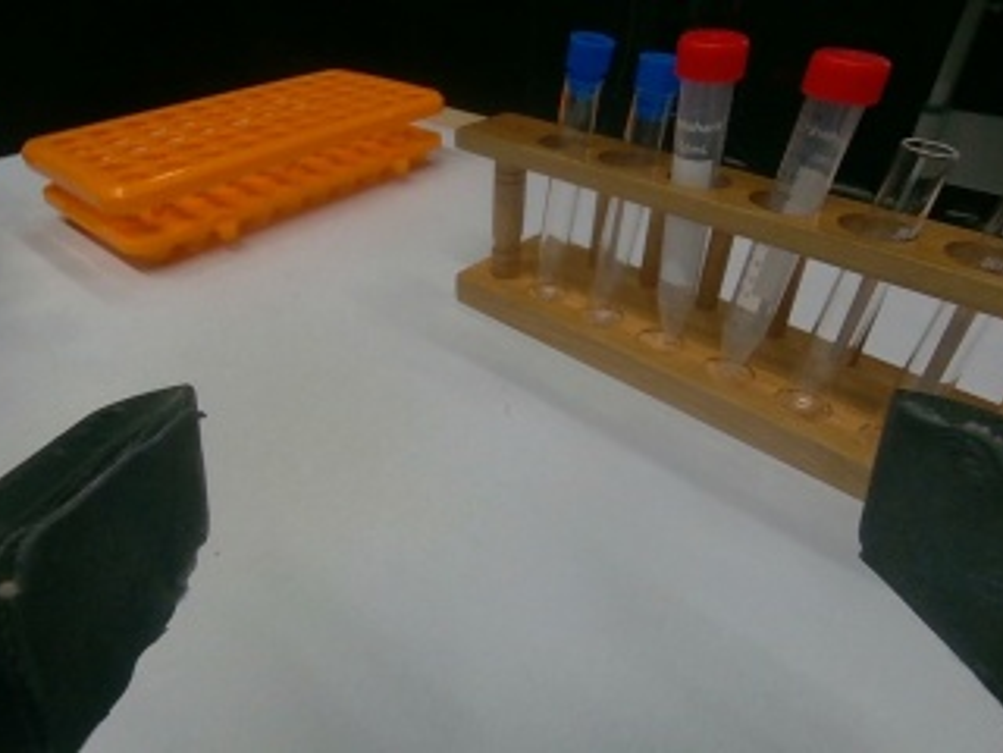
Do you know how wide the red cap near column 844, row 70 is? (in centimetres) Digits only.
1.5
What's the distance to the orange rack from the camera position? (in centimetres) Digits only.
35.7
